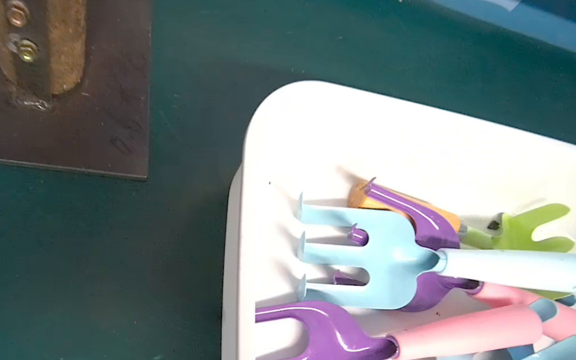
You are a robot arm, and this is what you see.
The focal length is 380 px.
So how far away from us is the spot at (433, 73) in this picture? Don't use digits.
=> forty centimetres
Find the depth of the spot at (134, 11). Don't use digits.
=> twenty-eight centimetres
Estimate the distance from the camera to the spot at (447, 88). Don't use digits.
=> forty centimetres
